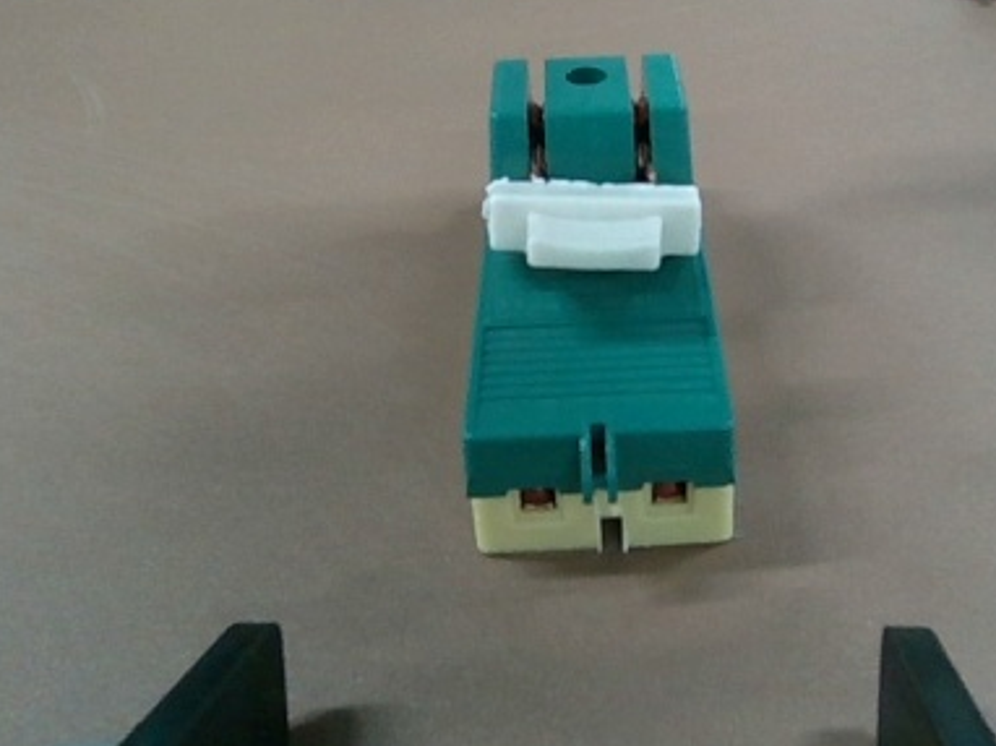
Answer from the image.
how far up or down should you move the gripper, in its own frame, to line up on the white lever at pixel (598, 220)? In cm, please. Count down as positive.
-7.6
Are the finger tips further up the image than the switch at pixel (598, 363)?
no
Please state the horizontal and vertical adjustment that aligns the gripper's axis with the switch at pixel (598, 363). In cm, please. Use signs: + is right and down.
0.2, -5.2
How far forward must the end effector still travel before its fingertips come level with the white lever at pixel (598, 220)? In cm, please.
1.9
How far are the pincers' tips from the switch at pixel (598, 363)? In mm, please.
53
